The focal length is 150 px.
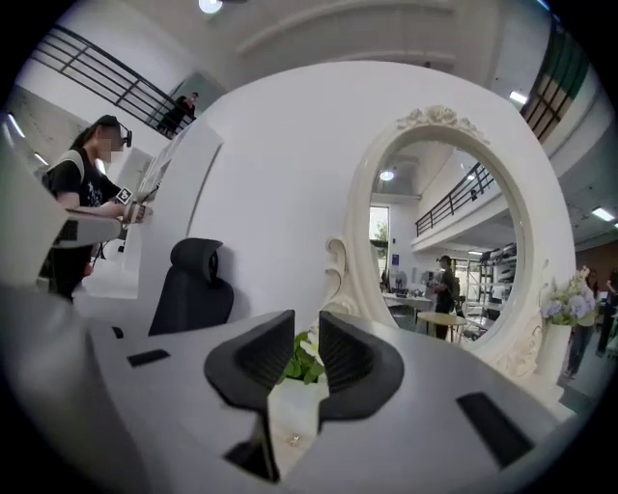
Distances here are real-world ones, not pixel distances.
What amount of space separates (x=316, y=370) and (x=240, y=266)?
44.4cm

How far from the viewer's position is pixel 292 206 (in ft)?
1.56

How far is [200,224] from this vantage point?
704 millimetres

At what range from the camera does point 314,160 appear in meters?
0.48

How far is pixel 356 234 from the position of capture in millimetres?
283

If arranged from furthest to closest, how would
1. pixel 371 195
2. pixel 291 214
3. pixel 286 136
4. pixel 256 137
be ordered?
pixel 256 137 → pixel 286 136 → pixel 291 214 → pixel 371 195

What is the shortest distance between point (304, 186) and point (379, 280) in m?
0.37

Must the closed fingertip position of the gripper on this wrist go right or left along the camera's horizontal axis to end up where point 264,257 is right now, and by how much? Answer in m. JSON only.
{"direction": "left", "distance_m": 0.146}

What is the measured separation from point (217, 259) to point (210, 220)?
0.23 m

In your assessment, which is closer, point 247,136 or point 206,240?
point 206,240

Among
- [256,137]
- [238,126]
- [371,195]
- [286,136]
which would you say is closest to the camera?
[371,195]

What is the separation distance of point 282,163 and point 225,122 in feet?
3.65

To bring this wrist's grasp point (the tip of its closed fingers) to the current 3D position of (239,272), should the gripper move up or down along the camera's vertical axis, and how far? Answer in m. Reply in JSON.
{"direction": "down", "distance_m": 0.061}

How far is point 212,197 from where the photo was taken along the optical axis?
70.8 centimetres

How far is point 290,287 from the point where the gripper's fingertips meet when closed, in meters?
0.32

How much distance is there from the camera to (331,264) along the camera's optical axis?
29.8 centimetres

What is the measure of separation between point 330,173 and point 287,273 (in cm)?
34.7

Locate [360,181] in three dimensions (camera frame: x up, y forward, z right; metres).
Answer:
(0.137, 0.307, 0.116)

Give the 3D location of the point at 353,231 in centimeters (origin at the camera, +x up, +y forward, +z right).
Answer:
(2.3, 28.7, 9.0)

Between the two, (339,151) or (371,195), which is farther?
(339,151)

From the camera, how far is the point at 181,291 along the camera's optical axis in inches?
19.55

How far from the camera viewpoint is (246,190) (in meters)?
0.59

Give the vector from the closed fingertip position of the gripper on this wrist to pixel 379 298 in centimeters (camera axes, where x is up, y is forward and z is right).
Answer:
(-5.2, 13.8, 13.8)

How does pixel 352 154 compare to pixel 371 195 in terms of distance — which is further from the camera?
pixel 352 154

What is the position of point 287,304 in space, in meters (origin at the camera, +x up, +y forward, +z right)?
(-0.184, 0.409, -0.065)

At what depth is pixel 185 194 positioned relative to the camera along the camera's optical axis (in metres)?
0.71

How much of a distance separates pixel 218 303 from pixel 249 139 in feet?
2.77
